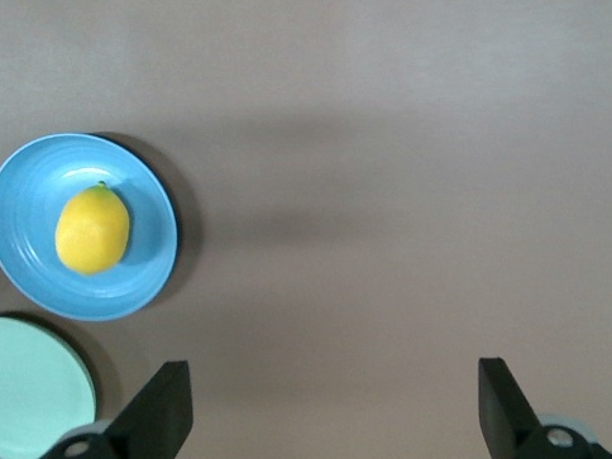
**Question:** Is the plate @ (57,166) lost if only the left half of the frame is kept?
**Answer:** no

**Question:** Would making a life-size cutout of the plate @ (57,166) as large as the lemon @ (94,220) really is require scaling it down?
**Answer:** yes

